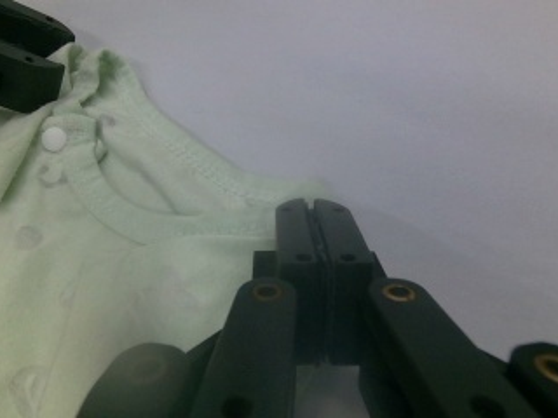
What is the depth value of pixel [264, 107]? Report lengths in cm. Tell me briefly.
The depth of pixel [264, 107] is 14.5 centimeters.
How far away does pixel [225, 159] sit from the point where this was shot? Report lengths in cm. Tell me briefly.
From the lens, pixel [225, 159] is about 13.3 centimeters away.
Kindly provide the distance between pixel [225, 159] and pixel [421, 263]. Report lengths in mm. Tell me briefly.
The real-world distance between pixel [225, 159] and pixel [421, 263] is approximately 72 millimeters.
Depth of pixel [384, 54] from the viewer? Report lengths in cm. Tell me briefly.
Pixel [384, 54] sits 15.2 centimeters from the camera.
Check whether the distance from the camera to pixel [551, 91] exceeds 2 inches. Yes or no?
yes
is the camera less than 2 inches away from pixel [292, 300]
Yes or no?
no
